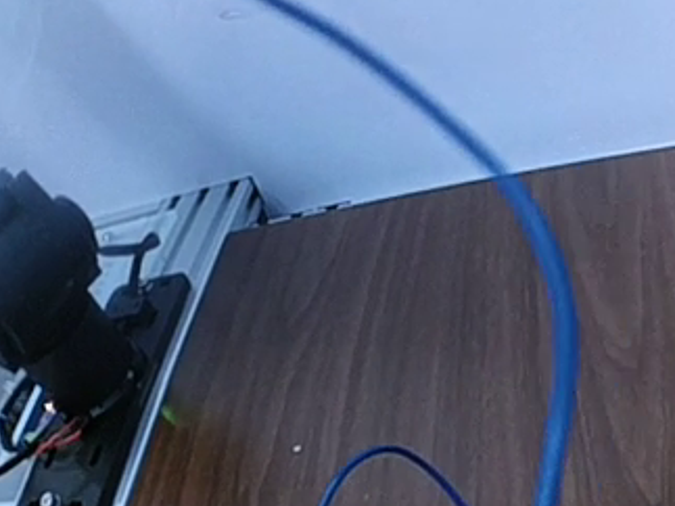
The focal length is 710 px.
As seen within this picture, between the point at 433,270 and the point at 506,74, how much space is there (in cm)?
16.2

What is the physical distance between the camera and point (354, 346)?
0.40 m

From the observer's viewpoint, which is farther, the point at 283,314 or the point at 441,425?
the point at 283,314

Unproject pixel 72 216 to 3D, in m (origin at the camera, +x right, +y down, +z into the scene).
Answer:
(-0.145, -0.021, 0.370)

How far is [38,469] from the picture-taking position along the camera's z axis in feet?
1.32

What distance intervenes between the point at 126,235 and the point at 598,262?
39.6 centimetres

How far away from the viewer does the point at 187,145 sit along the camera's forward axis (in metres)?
0.58

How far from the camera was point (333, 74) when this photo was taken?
19.99 inches

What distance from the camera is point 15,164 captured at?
0.61 metres

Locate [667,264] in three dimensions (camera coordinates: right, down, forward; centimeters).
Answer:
(17.7, 0.4, 35.3)

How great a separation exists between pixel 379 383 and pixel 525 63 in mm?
251

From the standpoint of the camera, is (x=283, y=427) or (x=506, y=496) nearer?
(x=506, y=496)

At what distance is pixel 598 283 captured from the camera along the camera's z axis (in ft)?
1.19

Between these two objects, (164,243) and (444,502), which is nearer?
(444,502)

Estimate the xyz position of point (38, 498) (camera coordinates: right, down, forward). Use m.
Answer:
(-0.183, 0.141, 0.382)

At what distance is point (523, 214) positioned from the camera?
416 millimetres

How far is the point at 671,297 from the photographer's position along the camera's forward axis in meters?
0.33

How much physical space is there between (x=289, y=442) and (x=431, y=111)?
0.27 meters

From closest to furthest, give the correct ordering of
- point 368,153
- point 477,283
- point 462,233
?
point 477,283 → point 462,233 → point 368,153

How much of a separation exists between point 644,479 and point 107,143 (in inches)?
19.37

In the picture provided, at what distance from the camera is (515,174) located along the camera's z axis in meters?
0.47

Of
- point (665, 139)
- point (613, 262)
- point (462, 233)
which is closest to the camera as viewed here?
point (613, 262)

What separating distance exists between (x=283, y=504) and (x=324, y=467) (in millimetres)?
28
